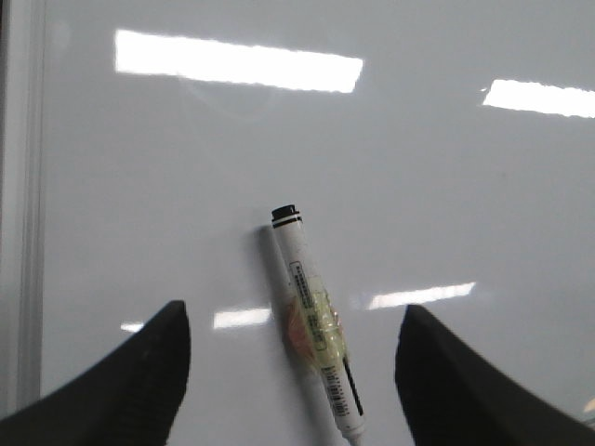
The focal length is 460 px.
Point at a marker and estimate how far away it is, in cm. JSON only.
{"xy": [319, 318], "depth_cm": 24.0}
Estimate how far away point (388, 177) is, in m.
0.295
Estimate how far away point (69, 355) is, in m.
0.207
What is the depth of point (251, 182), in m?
0.255
